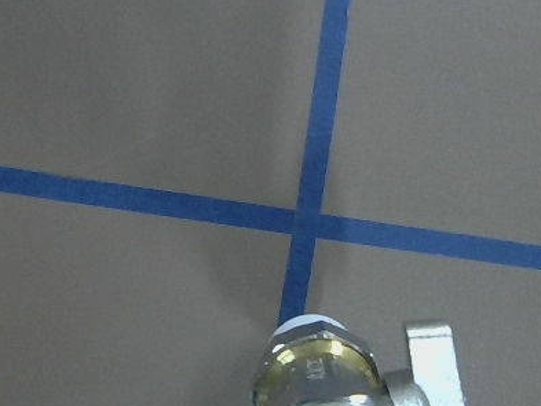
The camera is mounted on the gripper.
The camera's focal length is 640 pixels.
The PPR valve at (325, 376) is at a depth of 6.8 inches.
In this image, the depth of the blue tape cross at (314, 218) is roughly 10.0 inches.
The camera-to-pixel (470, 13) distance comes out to 9.6 inches.
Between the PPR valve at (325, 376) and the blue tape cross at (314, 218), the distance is 3.6 inches.
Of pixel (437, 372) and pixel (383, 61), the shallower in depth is pixel (437, 372).
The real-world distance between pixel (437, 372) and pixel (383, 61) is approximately 4.8 inches.
